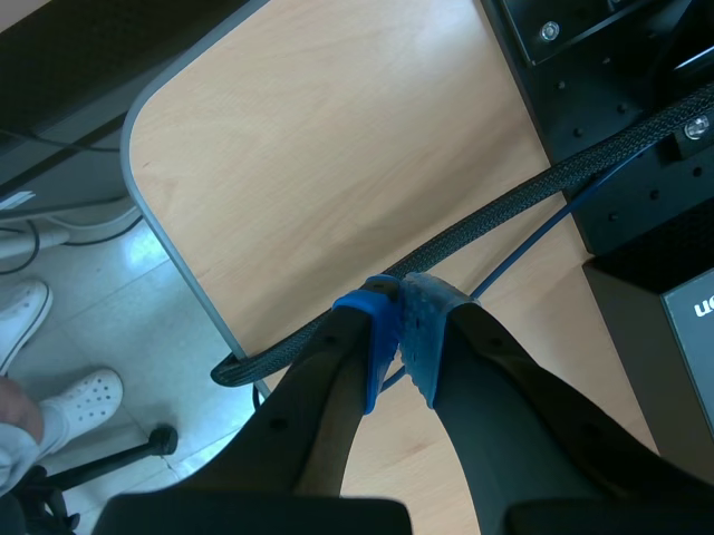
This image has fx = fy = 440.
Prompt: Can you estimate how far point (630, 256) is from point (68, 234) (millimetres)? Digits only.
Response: 1049

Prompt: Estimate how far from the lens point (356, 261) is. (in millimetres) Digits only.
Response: 287

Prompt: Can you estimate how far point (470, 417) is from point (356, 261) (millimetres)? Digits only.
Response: 200

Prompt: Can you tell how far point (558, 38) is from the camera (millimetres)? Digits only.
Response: 251

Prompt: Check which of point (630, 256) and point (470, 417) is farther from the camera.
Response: point (630, 256)

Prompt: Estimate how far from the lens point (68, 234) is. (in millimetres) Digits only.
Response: 943

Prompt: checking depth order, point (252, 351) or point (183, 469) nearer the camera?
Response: point (252, 351)

